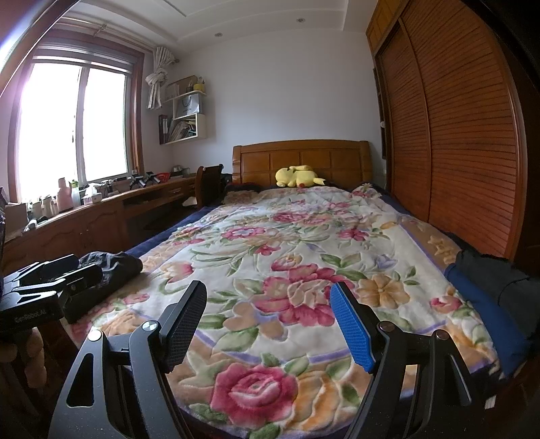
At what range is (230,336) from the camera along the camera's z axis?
0.38 m

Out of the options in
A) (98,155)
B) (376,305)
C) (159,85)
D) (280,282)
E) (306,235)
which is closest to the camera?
(376,305)

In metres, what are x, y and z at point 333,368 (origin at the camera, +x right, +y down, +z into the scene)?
(0.104, 0.225, 0.274)

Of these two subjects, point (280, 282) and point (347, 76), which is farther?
point (347, 76)

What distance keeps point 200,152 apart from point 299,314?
2270 millimetres

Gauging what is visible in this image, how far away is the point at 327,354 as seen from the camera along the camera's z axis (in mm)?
311

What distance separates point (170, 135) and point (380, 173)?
2341 millimetres

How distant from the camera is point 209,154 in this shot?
2228mm

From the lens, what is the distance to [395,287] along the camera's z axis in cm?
47.6

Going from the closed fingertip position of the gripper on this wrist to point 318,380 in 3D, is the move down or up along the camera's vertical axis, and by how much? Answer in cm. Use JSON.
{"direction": "down", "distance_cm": 19.5}

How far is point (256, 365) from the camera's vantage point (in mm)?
301

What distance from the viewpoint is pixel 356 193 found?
165.4 centimetres

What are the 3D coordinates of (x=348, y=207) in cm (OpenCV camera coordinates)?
(52.2, -15.1, 131.1)

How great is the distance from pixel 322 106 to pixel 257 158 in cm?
88.5

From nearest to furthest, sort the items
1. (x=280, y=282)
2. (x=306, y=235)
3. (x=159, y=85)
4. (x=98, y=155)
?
(x=280, y=282), (x=306, y=235), (x=98, y=155), (x=159, y=85)

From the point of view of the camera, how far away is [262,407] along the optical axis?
8.72 inches

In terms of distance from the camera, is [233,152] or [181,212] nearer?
[181,212]

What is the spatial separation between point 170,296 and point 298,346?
14.70 inches

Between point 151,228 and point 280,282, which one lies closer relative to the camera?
point 280,282

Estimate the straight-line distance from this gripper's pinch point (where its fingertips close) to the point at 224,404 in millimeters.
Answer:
251

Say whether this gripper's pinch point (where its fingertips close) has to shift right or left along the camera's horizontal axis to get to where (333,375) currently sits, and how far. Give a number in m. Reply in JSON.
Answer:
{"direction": "right", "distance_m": 0.101}

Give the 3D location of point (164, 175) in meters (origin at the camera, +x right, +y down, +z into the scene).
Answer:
(-1.052, -0.543, 1.862)

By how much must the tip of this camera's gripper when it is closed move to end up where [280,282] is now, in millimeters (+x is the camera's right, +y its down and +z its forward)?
(32, 111, 454)

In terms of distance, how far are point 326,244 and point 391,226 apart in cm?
30.6

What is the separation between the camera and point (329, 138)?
193.8 centimetres

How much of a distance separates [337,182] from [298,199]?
0.57 meters

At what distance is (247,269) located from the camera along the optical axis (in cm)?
66.7
